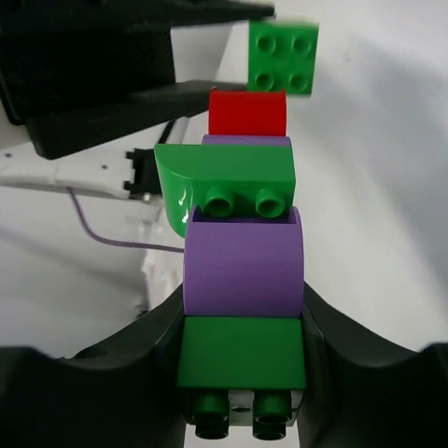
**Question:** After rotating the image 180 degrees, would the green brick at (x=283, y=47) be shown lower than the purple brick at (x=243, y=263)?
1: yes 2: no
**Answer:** 1

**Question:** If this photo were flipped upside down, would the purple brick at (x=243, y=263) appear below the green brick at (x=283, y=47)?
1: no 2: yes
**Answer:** 1

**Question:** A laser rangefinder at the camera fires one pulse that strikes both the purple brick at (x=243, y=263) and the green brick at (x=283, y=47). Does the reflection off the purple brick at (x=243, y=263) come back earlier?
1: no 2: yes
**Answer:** 2

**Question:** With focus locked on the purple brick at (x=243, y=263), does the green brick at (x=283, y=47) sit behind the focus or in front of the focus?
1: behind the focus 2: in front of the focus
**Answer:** 1

